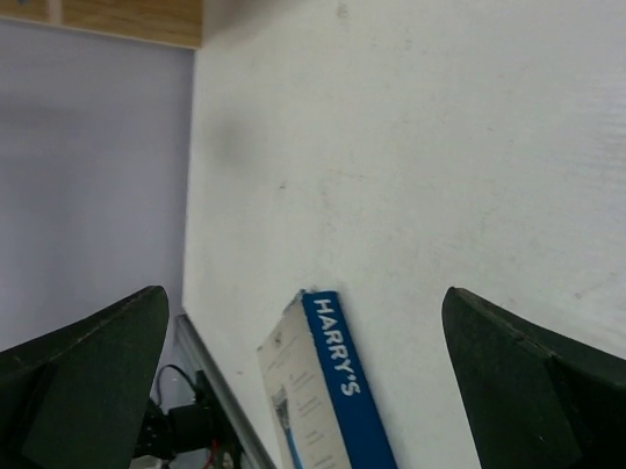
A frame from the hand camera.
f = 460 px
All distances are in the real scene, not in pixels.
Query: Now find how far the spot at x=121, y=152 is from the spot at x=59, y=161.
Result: Approximately 9.7 centimetres.
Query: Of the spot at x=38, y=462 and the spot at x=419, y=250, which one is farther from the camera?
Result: The spot at x=419, y=250 sits farther back.
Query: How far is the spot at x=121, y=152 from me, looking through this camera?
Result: It's about 77.9 centimetres away.
